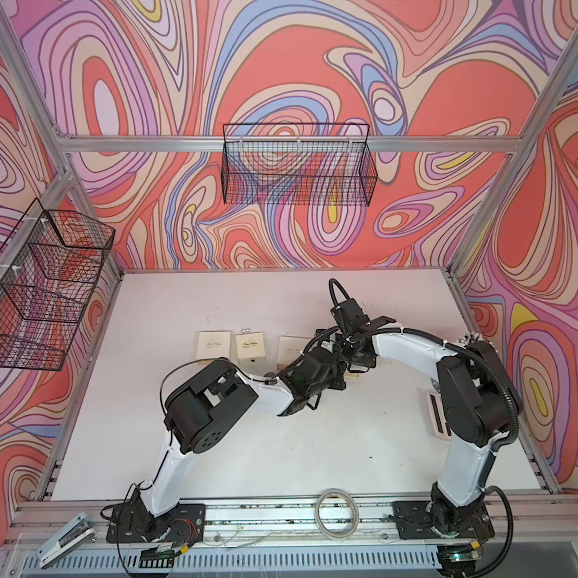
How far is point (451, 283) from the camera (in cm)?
122.2
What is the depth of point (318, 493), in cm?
78.2
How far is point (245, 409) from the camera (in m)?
0.552
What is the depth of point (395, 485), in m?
0.795
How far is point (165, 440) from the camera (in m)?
0.572
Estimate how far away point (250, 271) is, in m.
1.257
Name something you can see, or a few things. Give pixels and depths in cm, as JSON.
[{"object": "coiled clear cable", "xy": [356, 511], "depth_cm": 74.1}]
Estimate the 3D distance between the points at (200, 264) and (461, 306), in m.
0.886
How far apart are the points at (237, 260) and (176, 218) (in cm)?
24.9
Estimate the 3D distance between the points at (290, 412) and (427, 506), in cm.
36.3
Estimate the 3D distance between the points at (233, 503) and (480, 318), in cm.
92.0
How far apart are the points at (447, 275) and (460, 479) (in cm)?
81.1
